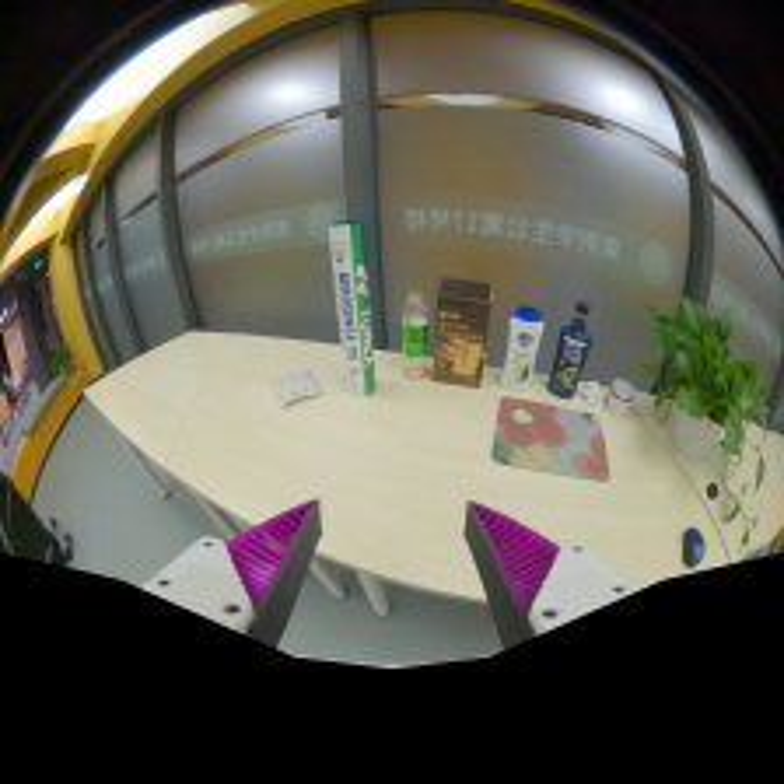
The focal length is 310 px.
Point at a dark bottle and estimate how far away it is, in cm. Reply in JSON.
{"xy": [572, 351], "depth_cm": 59.9}
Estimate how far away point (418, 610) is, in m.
0.917
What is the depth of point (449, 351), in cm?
68.5
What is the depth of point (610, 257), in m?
0.590
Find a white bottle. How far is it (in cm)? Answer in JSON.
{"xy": [526, 344], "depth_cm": 62.9}
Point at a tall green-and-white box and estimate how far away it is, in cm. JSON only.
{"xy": [351, 309], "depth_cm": 58.2}
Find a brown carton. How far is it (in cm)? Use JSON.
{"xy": [463, 334], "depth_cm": 64.9}
